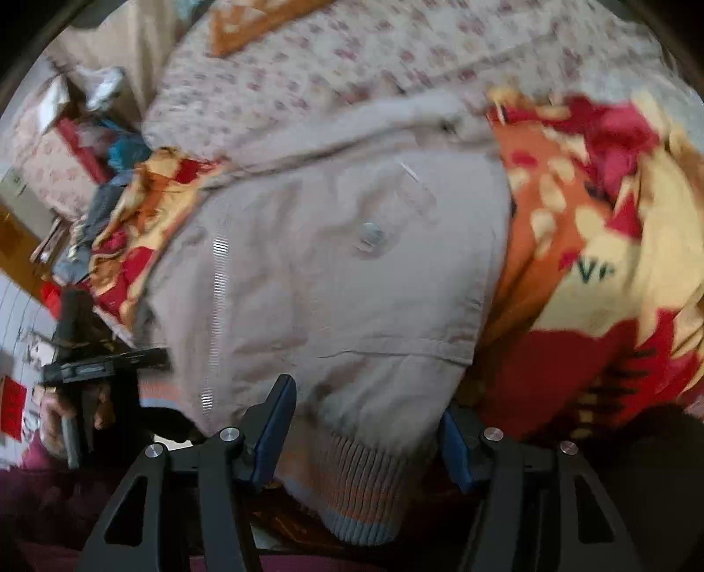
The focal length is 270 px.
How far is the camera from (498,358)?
117 millimetres

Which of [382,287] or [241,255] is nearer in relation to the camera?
[382,287]

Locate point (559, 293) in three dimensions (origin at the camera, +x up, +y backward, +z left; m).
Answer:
(0.009, -0.107, -0.102)

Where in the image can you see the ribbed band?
[352, 487]

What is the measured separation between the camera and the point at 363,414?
4.58 inches

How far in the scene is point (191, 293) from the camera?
21.1 centimetres

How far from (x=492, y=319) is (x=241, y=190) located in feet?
1.068

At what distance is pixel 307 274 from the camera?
18.2 centimetres

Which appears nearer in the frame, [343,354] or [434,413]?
[434,413]

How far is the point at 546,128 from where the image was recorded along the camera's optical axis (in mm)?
214

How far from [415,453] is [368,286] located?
0.093 metres

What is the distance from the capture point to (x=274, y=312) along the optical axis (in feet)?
0.580

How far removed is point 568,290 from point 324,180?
0.202 m

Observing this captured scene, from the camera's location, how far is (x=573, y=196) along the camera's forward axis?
14.9cm

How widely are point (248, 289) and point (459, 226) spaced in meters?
0.151

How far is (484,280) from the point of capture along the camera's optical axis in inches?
5.01

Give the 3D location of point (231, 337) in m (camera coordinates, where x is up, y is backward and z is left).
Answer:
(-0.019, -0.182, 0.089)

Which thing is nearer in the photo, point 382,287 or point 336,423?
point 336,423
